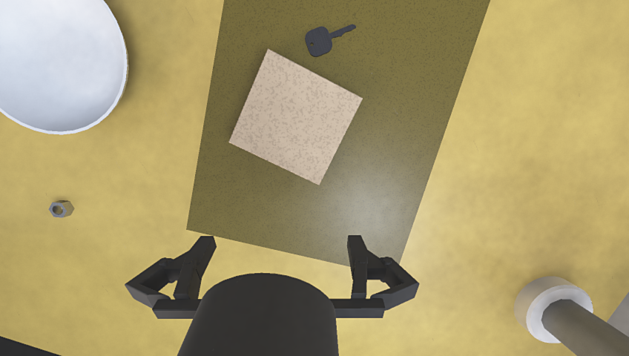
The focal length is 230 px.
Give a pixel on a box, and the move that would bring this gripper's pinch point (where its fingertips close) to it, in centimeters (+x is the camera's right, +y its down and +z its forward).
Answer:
(294, 118), offset (0.1, -11.0, 9.8)

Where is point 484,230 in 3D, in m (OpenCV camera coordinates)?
(0.229, 0.070, 0.312)

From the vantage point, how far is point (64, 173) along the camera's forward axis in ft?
0.954

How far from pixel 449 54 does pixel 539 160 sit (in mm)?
181

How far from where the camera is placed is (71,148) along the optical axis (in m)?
0.285

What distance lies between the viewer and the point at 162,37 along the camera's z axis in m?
0.264

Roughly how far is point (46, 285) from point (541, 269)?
68.5cm

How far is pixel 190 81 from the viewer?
27.3 cm

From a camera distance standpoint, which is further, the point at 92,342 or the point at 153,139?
the point at 92,342

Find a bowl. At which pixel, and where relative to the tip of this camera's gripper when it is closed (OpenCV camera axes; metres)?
(60,64), offset (-0.268, -0.174, 0.105)

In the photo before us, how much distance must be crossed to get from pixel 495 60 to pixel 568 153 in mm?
156

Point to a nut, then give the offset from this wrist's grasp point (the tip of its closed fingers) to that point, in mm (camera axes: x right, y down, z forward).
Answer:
(58, 211), offset (-303, -2, 135)

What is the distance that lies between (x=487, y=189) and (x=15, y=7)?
0.574 m

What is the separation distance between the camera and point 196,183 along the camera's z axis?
0.293 meters

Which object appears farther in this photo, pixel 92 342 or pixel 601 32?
pixel 92 342

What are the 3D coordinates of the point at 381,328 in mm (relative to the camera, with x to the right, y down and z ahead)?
(98, 219, 337)

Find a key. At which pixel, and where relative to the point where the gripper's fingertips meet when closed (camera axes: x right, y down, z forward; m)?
(323,39), offset (0.033, -0.200, 0.102)

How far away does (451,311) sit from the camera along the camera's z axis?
0.333 meters

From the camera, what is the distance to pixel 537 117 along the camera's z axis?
0.286 metres

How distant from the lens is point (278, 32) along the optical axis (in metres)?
0.263
